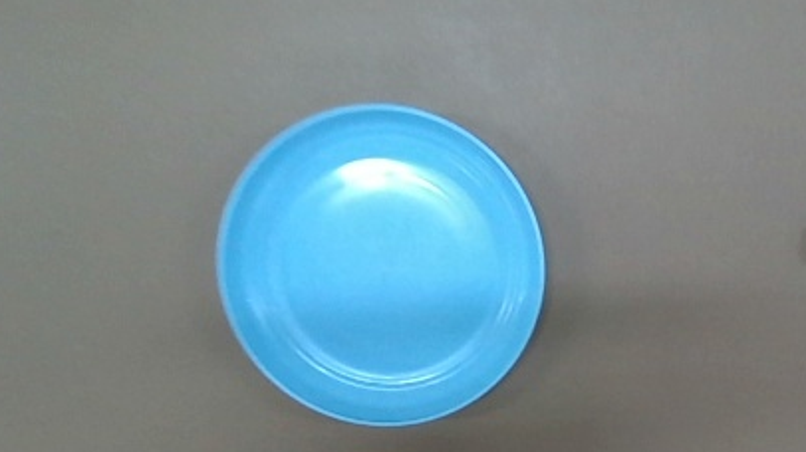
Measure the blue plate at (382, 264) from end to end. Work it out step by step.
Physical size ≈ 19.9 cm
Edge pixels: (264, 148), (498, 382)
Size in the image = sqrt((498 - 264)^2 + (382 - 148)^2) = 331 px
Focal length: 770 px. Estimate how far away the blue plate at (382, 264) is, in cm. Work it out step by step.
Distance from the camera = focal length * physical size / size in the image = 770 * 19.9 / 331 = 46.3 cm
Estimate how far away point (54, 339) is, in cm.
49.1
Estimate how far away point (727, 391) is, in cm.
51.8
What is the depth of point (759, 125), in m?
0.48
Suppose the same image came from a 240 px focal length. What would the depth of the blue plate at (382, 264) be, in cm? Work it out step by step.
Distance from the camera = focal length * physical size / size in the image = 240 * 19.9 / 331 = 14.4 cm
